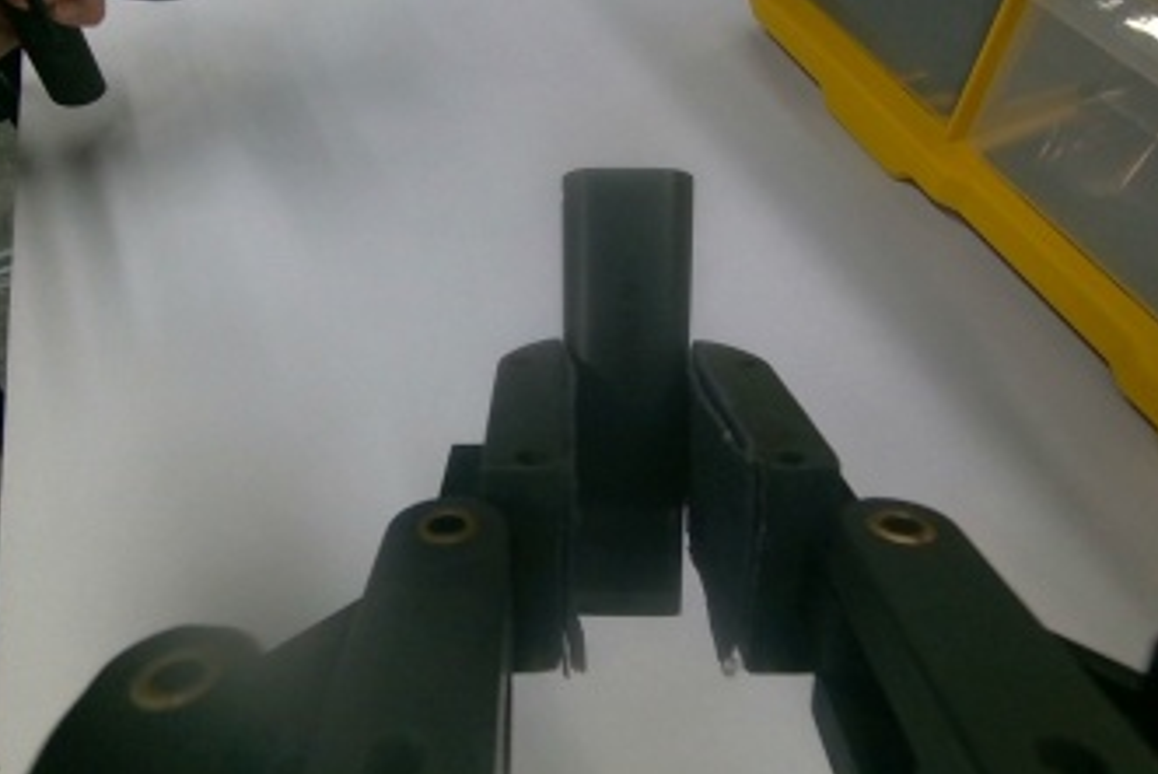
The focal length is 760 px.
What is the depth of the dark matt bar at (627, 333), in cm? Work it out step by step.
Actual size: about 5.3 cm
Endpoints: (627, 169), (627, 611)
Size in the image = 611 - 169 = 442 px
Depth = focal length * actual size / size in the image = 760 * 5.3 / 442 = 9.1 cm
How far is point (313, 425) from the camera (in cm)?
26.7
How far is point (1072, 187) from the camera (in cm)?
25.0
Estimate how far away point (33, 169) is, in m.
0.359
